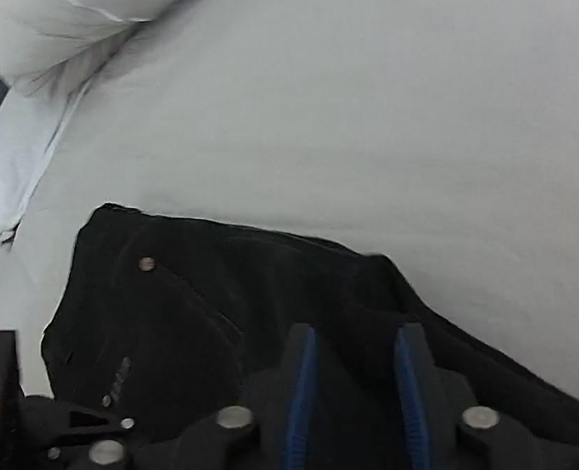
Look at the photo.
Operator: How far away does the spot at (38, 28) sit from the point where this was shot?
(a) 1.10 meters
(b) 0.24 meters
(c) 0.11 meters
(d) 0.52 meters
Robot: d
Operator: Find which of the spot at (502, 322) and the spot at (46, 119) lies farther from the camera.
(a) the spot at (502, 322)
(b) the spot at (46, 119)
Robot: b
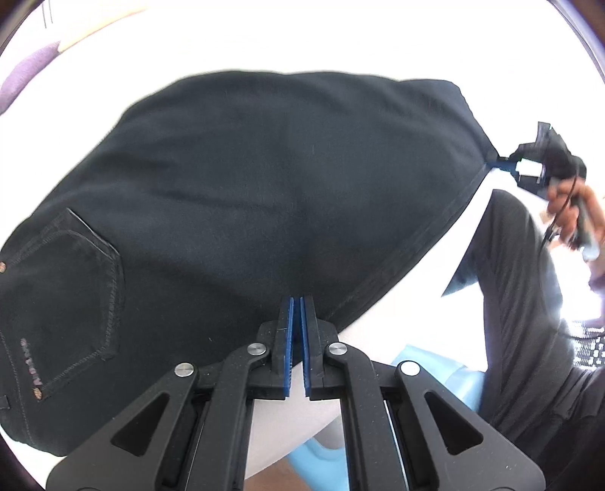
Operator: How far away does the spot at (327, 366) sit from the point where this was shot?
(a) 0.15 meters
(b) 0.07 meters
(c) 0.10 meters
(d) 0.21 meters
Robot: b
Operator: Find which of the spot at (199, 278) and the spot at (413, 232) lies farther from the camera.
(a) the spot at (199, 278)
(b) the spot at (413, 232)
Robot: b
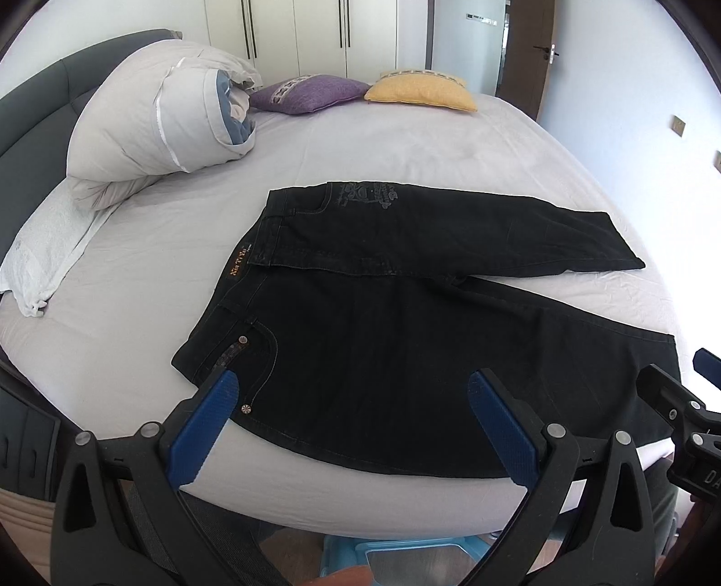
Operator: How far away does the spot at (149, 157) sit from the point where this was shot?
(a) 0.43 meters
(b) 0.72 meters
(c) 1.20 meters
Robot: a
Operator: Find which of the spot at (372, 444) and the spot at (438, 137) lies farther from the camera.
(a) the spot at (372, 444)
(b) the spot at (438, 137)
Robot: b
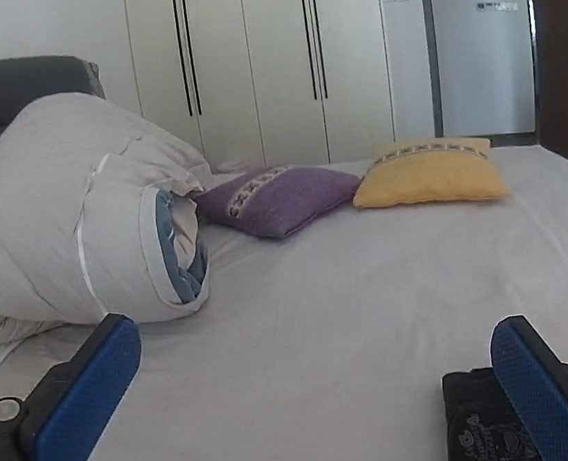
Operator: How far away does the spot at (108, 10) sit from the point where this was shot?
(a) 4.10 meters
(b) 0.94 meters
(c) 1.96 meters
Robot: c
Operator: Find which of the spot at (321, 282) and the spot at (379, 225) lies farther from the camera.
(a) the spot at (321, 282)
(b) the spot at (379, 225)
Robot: b
